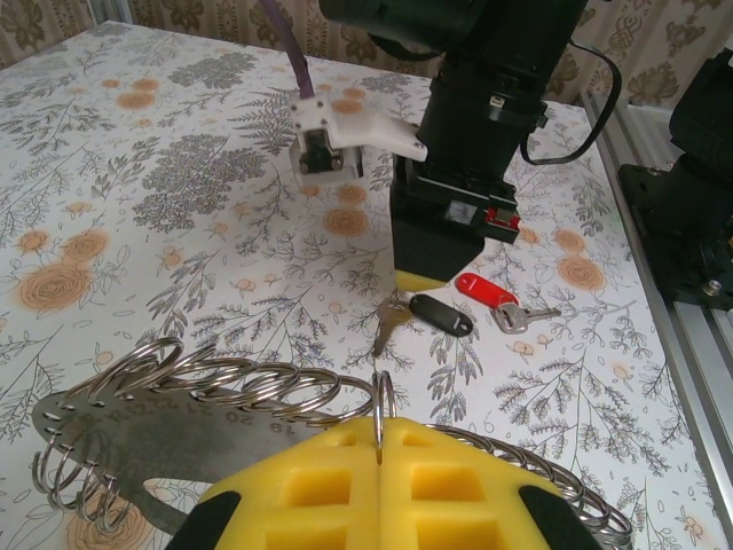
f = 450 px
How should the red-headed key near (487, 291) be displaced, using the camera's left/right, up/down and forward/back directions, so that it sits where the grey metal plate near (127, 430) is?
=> 15.1 centimeters to the left / 2.7 centimeters down / 22.7 centimeters back
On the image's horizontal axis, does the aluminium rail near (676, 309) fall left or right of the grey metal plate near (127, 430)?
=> right
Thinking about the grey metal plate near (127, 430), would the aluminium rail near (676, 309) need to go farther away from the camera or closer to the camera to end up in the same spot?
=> closer
